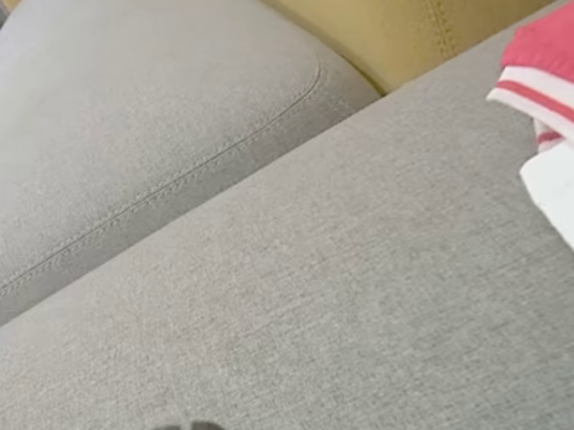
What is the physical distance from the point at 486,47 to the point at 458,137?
0.107m

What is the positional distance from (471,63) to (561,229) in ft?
0.607

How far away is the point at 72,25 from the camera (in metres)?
1.249

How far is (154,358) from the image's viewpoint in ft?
0.876

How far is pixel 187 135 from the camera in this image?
0.592m

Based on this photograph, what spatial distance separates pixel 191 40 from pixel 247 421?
0.613m

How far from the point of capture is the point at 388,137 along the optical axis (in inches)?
13.70

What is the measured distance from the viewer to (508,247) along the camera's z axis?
23.3 centimetres

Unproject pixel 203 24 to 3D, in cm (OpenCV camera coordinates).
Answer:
(-9.0, -19.4, 81.4)

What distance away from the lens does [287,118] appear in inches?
23.02

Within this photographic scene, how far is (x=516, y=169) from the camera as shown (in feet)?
0.881

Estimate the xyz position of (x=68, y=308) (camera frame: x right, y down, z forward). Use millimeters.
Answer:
(-111, 46, 360)

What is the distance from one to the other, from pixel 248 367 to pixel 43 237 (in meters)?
0.391

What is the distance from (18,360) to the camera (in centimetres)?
33.1

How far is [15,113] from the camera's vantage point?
0.889 metres

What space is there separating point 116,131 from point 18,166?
11.6cm

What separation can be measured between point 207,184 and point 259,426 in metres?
0.377

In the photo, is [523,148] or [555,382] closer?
[555,382]

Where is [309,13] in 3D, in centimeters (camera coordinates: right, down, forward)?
(1.8, -19.3, 79.5)
